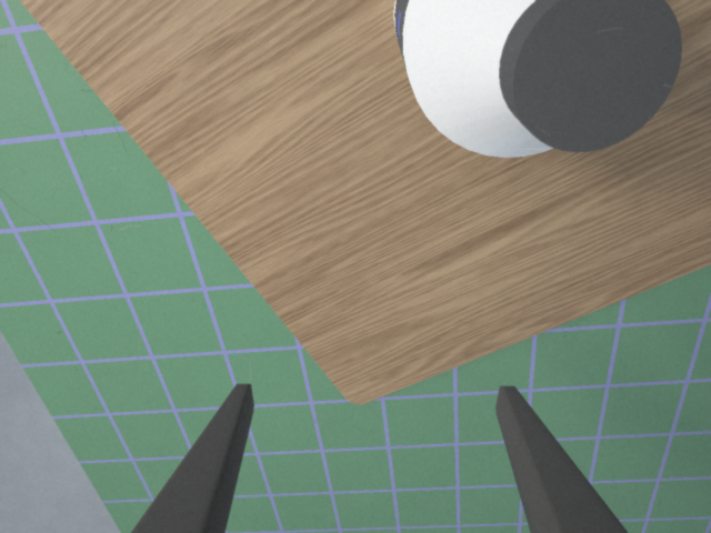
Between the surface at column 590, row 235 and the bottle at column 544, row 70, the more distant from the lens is the surface at column 590, row 235.
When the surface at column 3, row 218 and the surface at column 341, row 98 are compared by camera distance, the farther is the surface at column 3, row 218.
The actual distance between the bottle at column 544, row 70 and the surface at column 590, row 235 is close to 22.8 cm.
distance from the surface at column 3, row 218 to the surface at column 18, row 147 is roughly 5.1 cm
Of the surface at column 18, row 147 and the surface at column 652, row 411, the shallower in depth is the surface at column 18, row 147.
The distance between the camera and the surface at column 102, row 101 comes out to 26.5 cm.
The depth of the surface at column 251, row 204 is 29.3 cm.
